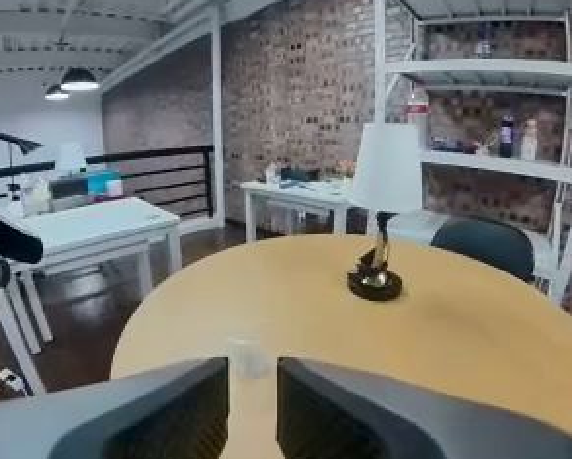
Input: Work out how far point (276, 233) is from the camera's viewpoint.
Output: Seen from the camera, point (276, 233) lies at a depth of 3.06 m.
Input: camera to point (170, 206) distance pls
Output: The estimated depth of point (170, 206) from the camera is 3.44 m.
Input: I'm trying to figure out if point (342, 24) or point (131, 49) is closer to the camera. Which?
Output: Comparing point (342, 24) with point (131, 49), the nearer to the camera is point (342, 24).
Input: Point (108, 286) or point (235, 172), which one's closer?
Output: In the depth comparison of point (235, 172) and point (108, 286), the closer one is point (108, 286).
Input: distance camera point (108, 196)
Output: The z-distance from the camera to point (108, 196) is 1.62 m.
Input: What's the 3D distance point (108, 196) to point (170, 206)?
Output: Between point (108, 196) and point (170, 206), the distance is 1.85 m.
